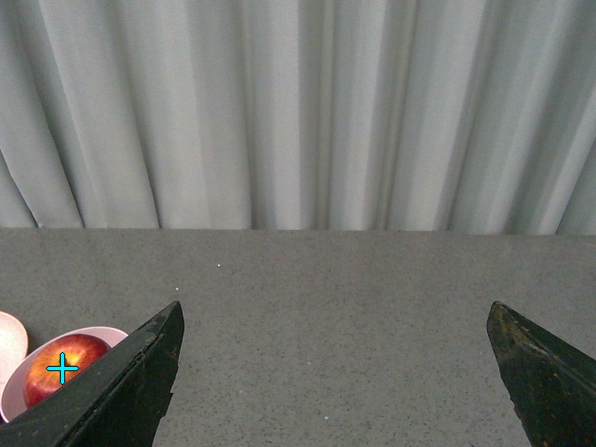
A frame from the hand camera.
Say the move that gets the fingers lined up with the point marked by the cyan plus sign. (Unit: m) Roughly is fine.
0.23 meters left and 0.22 meters down.

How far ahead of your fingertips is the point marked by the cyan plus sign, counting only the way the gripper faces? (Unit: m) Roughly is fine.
0.15 meters.

